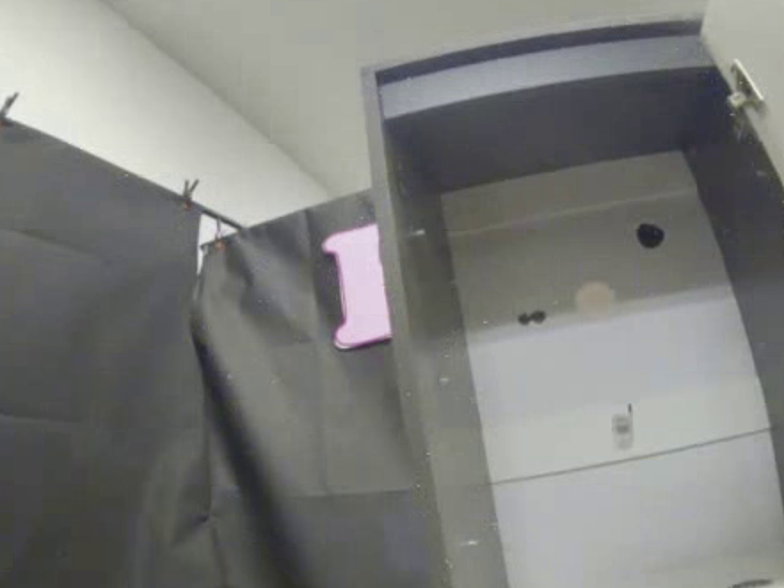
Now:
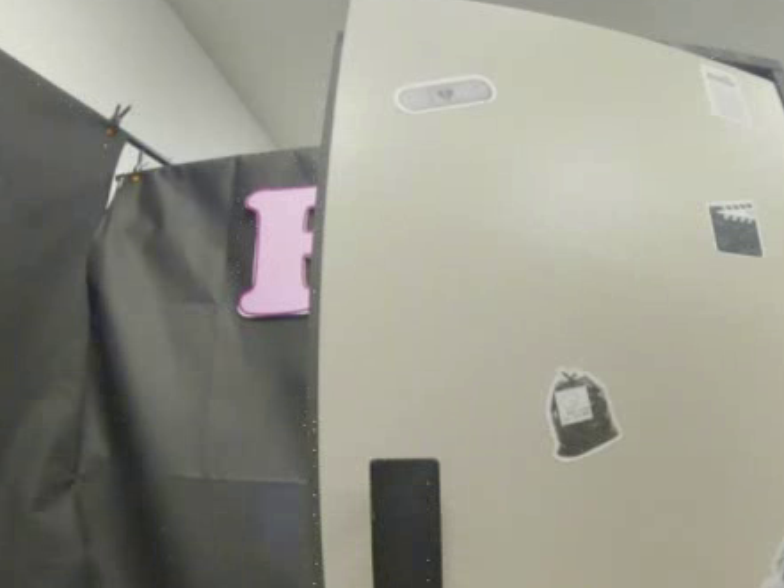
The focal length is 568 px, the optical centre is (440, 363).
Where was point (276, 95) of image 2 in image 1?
[330, 155]
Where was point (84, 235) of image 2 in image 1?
[182, 299]
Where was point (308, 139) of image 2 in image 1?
[363, 182]
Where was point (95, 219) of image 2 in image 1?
[189, 284]
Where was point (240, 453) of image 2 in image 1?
[357, 469]
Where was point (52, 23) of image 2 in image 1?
[101, 119]
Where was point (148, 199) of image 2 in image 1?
[234, 260]
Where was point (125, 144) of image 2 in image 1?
[202, 216]
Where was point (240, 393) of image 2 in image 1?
[349, 416]
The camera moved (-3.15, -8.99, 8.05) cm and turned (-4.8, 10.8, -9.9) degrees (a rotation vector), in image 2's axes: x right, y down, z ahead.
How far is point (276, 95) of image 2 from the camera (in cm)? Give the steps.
In image 1: (330, 155)
Lens distortion: too large to triangulate
Depth ≈ 271.0 cm
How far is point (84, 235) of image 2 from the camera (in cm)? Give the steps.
In image 1: (182, 299)
Lens distortion: too large to triangulate
Depth ≈ 106.9 cm
